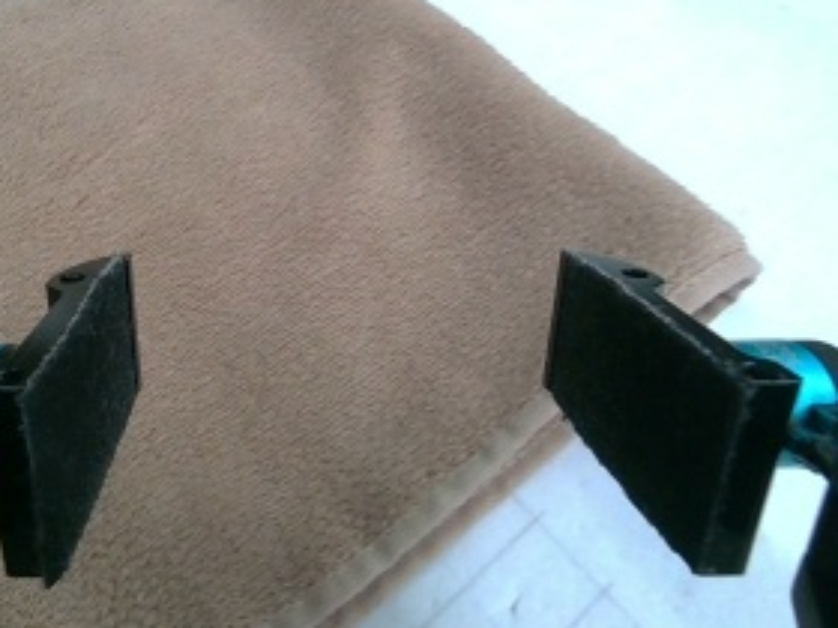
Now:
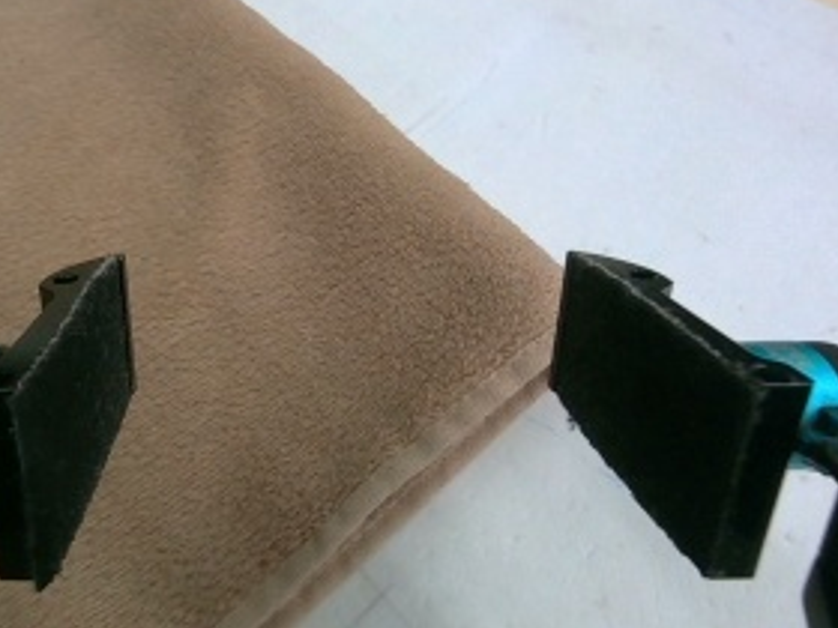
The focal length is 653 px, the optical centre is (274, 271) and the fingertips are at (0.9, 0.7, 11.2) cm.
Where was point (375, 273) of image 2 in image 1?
[526, 214]
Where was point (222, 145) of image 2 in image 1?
[365, 97]
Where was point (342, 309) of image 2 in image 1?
[493, 248]
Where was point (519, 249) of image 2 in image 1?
[675, 192]
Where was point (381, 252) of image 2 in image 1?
[532, 195]
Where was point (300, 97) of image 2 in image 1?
[443, 53]
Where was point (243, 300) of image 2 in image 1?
[393, 238]
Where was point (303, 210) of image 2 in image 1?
[448, 158]
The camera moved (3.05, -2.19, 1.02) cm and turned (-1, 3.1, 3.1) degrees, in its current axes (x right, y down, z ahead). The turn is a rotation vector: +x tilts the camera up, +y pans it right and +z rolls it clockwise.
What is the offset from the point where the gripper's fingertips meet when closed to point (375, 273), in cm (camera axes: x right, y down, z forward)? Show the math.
Same point in image 1: (526, 214)
Lens distortion: small
With the camera's turn undone = (526, 214) rotated by (1, -3.1, -3.1) degrees = (483, 191)
Parallax in x = 483 - 375 = 108 px
Pixels from centre = 483 - 274 = 209 px
Depth = (focal length * move right - pixels from centre * move ahead) / parallax = (653 * 3.05 - 209 * 1.02) / 108 = (1991.65 - 213.18) / 108 = 1778.47 / 108 = 16.5 cm
Right of the camera = (x - centre x) * depth / focal length = (375 - 274) * 16.5 / 653 = 2.6 cm
Down from the camera = (y - centre y) * depth / focal length = (273 - 271) * 16.5 / 653 = 0.1 cm
From the fingertips = (right, down, depth) - fingertips = (2.6, 0.1, 16.5) - (0.9, 0.7, 11.2) = (1.7, -0.6, 5.3) cm
Between the fingers? no
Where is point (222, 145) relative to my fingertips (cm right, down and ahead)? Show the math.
Same point in image 1: (365, 97)
Lens distortion: small
With the camera's turn undone = (365, 97) rotated by (1, -3.1, -3.1) degrees = (320, 82)
Parallax in x = 320 - 222 = 98 px
Pixels from centre = 320 - 274 = 46 px
Depth = (focal length * move right - pixels from centre * move ahead) / parallax = (653 * 3.05 - 46 * 1.02) / 98 = (1991.65 - 46.92) / 98 = 1944.73 / 98 = 19.8 cm
Right of the camera = (x - centre x) * depth / focal length = (222 - 274) * 19.8 / 653 = -1.6 cm
Down from the camera = (y - centre y) * depth / focal length = (145 - 271) * 19.8 / 653 = -3.8 cm
From the fingertips = (right, down, depth) - fingertips = (-1.6, -3.8, 19.8) - (0.9, 0.7, 11.2) = (-2.5, -4.5, 8.6) cm
Between the fingers? no
